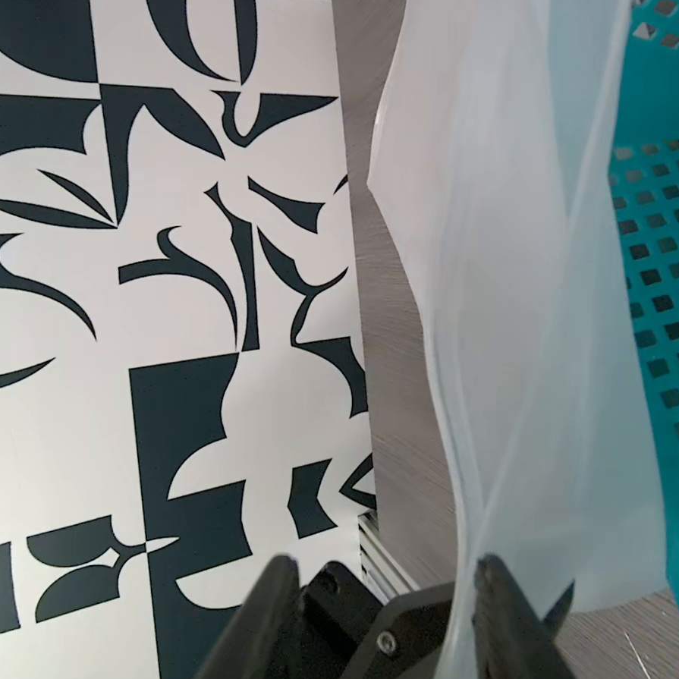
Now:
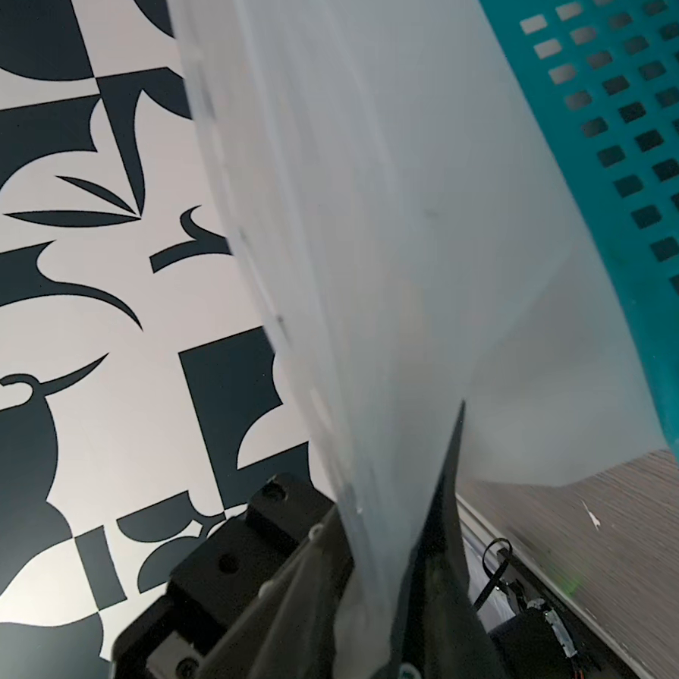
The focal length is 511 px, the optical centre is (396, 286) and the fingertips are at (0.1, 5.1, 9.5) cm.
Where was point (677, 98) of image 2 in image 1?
[672, 246]
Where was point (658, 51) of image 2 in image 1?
[661, 206]
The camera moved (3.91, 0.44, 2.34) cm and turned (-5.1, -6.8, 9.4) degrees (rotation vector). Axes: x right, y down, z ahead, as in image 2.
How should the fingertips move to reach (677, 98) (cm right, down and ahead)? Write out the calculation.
Same point in image 1: (672, 246)
Lens distortion: small
Without the rotation = (672, 246) rotated by (5.1, 6.8, -9.4) degrees = (746, 141)
Shift in x = 746 − 677 = 69 px
Pixels from centre = 746 − 396 = 350 px
Depth = (focal length × move right − pixels from centre × move ahead) ÷ shift = (511 × 3.91 − 350 × 2.34) ÷ 69 = (1998.01 − 819) ÷ 69 = 1179.01 ÷ 69 = 17.1 cm
Right of the camera ≈ 9.4 cm
Down from the camera ≈ -5.9 cm
Offset = (right, down, depth) − fingertips = (9.4, -5.9, 17.1) − (0.1, 5.1, 9.5) = (9.3, -11.0, 7.6) cm
Is that point where the fingertips would close? no
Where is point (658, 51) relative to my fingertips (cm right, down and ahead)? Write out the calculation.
Same point in image 1: (661, 206)
Lens distortion: small
Without the rotation = (661, 206) rotated by (5.1, 6.8, -9.4) degrees = (728, 99)
Shift in x = 728 − 658 = 70 px
Pixels from centre = 728 − 396 = 332 px
Depth = (focal length × move right − pixels from centre × move ahead) ÷ shift = (511 × 3.91 − 332 × 2.34) ÷ 70 = (1998.01 − 776.88) ÷ 70 = 1221.13 ÷ 70 = 17.4 cm
Right of the camera ≈ 9.0 cm
Down from the camera ≈ -7.5 cm
Offset = (right, down, depth) − fingertips = (9.0, -7.5, 17.4) − (0.1, 5.1, 9.5) = (8.9, -12.6, 7.9) cm
Is that point where the fingertips would close? no
